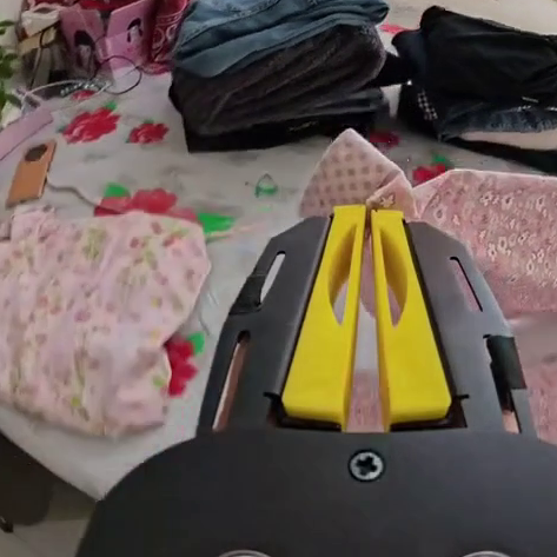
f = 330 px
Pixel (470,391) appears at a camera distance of 6.1 cm.
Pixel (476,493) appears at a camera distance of 4.3 cm.
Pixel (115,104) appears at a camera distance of 79.4 cm.
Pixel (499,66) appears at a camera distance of 44.6 cm.
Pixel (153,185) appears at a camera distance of 61.2 cm.
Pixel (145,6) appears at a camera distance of 79.0 cm.
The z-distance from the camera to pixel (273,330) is 8.3 cm.
